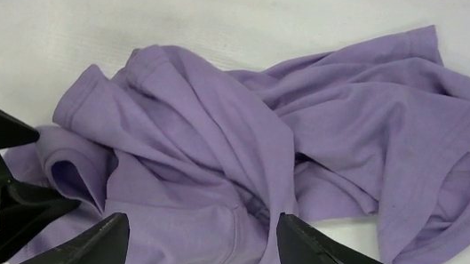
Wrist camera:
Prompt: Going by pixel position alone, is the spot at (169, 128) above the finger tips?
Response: yes

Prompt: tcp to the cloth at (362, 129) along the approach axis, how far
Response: 12.7cm

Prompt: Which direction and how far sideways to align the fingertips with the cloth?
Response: right 12.8cm

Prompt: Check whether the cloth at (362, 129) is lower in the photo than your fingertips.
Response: no

